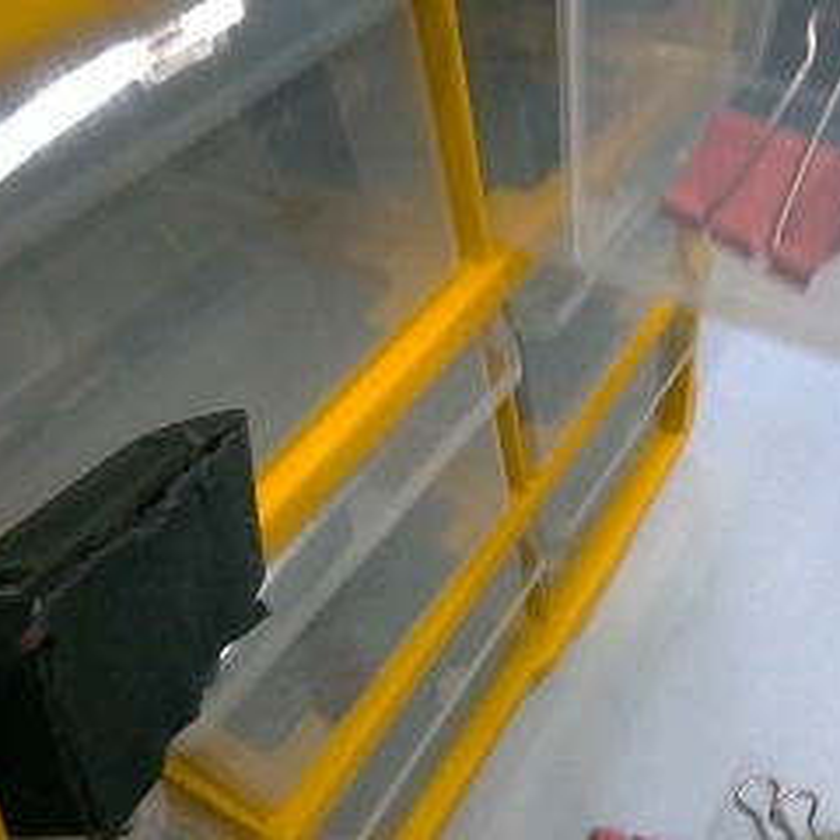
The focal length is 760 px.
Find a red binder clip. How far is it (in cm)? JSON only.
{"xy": [768, 197], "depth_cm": 14.3}
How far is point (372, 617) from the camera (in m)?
0.197
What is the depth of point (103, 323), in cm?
10.7
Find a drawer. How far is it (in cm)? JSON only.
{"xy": [334, 635], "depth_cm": 18.4}
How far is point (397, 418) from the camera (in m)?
0.166
